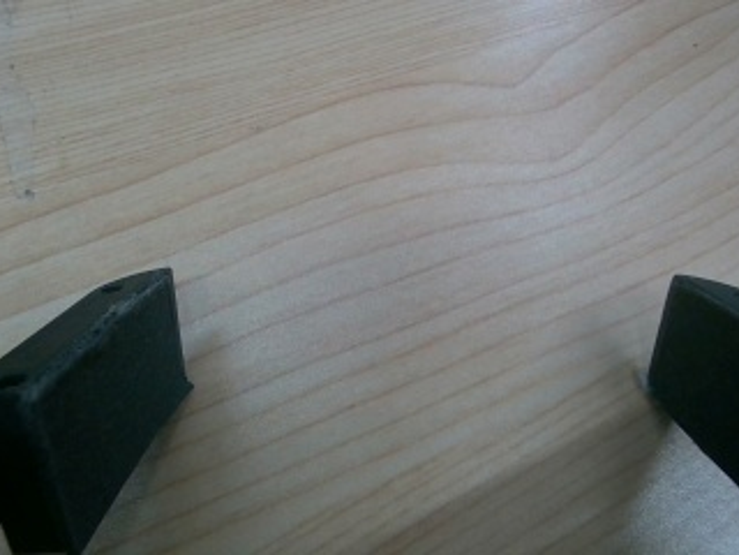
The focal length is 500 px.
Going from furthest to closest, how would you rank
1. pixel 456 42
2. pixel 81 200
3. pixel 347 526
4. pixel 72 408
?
1. pixel 456 42
2. pixel 81 200
3. pixel 347 526
4. pixel 72 408

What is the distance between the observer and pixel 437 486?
0.09 metres

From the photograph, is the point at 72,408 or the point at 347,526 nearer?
the point at 72,408

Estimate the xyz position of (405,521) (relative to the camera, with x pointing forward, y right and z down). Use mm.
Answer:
(90, 6, 44)

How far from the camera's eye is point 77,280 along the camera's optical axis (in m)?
0.11

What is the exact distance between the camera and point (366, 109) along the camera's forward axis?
128mm

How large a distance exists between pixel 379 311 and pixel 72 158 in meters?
0.08

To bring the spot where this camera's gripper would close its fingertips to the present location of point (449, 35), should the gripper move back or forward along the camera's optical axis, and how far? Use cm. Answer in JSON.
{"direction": "forward", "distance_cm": 2.6}

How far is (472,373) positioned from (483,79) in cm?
7.9

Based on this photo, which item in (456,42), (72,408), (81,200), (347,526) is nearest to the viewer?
(72,408)

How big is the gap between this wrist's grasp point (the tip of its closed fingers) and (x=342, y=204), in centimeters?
2.9

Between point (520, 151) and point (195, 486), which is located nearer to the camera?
point (195, 486)

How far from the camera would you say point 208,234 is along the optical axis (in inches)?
4.46

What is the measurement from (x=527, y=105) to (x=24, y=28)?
0.14 m

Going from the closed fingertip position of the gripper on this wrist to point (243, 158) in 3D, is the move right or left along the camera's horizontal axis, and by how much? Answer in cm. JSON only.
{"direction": "left", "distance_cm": 4.0}

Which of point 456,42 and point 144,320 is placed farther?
point 456,42

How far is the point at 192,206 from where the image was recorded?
0.381ft

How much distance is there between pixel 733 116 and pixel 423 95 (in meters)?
0.08

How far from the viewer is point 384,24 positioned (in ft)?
0.46

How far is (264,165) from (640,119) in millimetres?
96

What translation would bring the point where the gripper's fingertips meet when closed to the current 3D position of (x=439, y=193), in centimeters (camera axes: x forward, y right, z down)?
(0.5, 0.7, -2.7)

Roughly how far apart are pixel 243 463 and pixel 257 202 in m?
0.06

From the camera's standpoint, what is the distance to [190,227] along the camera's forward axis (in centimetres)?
11.4

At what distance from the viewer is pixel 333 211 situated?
0.381ft

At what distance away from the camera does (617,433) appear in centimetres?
9.6

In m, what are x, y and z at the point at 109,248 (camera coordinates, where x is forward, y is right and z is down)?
(0.111, -0.058, -0.006)

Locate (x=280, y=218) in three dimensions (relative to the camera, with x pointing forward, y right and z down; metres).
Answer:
(0.115, -0.020, -0.014)
